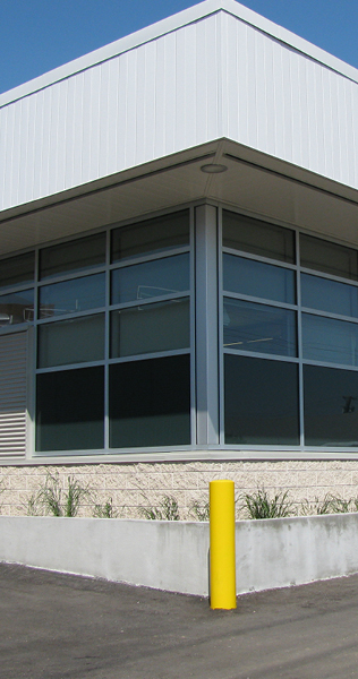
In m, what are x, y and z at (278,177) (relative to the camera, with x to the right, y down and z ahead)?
(1.29, -2.11, 9.73)

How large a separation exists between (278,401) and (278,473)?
46.2 inches

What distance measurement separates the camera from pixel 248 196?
1044 centimetres

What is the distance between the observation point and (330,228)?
12.0 metres

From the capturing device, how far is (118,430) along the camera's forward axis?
10867mm

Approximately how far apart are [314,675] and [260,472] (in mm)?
4623

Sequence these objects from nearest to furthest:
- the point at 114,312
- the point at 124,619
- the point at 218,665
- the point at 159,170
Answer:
the point at 218,665 < the point at 124,619 < the point at 159,170 < the point at 114,312

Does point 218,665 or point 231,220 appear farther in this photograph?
point 231,220

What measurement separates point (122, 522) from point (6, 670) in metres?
3.27

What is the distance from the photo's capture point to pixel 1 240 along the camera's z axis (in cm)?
1235

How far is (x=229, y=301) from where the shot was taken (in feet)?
34.6

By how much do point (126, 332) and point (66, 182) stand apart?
91.6 inches

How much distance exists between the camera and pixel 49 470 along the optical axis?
11258mm

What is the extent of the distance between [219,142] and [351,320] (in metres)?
4.93

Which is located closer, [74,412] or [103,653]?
[103,653]

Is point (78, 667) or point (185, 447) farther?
point (185, 447)

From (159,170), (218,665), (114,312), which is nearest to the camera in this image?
(218,665)

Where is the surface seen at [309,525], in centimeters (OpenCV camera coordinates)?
(153, 219, 880)

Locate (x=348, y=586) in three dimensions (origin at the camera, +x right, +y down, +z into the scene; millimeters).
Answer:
(1942, 2838, 8609)

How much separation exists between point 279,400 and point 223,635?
15.8 ft

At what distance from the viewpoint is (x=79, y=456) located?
1113 cm

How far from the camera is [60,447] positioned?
11547mm

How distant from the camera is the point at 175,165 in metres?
9.38
